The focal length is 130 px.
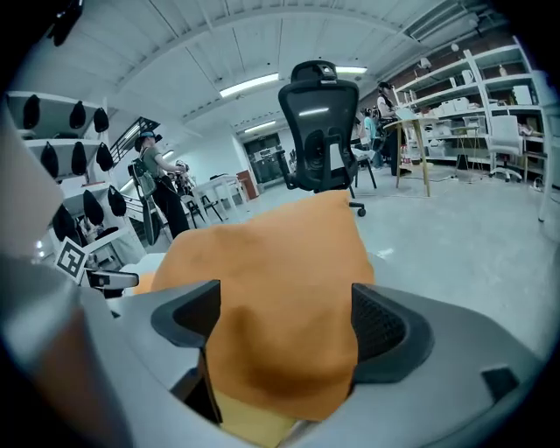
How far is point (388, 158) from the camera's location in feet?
9.10

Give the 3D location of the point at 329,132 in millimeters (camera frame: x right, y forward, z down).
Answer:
(288, 693, -515)

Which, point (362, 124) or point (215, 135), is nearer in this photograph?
point (362, 124)

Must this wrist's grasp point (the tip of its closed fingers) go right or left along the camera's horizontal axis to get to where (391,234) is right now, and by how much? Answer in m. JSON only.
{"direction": "right", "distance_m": 0.678}

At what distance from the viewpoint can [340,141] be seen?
698 millimetres

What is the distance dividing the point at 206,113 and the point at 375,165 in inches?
182.51

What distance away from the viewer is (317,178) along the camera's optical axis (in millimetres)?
831

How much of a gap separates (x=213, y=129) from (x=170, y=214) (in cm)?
412.1

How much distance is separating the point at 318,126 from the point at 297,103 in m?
0.18

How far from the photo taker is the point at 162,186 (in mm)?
1050

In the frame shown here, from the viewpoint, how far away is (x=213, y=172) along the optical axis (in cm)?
414.1

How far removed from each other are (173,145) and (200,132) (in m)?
1.18

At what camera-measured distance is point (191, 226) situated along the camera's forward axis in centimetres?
242.6

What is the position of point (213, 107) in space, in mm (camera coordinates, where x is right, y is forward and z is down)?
(-1736, 2542, -2808)

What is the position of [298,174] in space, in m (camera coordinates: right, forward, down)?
(0.113, 0.844, -0.286)

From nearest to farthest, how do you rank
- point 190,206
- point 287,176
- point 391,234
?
1. point 391,234
2. point 287,176
3. point 190,206

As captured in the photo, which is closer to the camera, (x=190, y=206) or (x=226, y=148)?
(x=190, y=206)

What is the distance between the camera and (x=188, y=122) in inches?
102.61

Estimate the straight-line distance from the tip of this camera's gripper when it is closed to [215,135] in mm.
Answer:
5202

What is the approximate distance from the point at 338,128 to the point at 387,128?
0.84 m

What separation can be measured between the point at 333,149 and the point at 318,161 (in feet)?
0.42

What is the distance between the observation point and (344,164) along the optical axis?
0.77 meters

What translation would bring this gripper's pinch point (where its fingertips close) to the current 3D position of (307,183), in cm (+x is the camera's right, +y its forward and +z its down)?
(17.7, 73.5, -28.0)

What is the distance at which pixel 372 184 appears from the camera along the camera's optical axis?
1.74 metres

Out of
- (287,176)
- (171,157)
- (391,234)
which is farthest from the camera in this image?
(171,157)

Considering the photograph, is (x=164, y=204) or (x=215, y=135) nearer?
(x=164, y=204)
